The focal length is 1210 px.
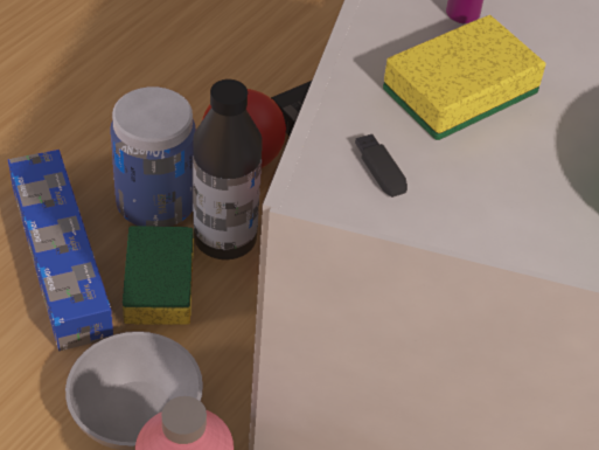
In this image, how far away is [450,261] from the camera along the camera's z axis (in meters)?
0.700

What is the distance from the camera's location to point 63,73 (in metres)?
1.235

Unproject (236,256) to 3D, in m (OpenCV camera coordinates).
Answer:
(-0.056, 0.028, 1.089)

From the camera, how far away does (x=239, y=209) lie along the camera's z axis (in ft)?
3.419

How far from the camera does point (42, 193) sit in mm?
1074

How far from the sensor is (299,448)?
896 mm

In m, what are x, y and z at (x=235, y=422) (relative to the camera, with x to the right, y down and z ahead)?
(-0.052, 0.159, 0.981)

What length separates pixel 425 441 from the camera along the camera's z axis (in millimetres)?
845

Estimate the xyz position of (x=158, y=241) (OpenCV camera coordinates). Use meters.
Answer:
(-0.122, 0.014, 1.060)

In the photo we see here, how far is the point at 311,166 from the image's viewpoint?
73.6cm

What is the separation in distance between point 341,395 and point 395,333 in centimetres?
8.9

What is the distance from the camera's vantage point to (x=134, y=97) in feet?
3.451

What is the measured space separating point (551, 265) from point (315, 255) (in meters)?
0.141

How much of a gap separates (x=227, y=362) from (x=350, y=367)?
235mm

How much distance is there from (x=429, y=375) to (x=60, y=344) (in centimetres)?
35.7

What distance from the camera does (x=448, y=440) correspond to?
837 millimetres
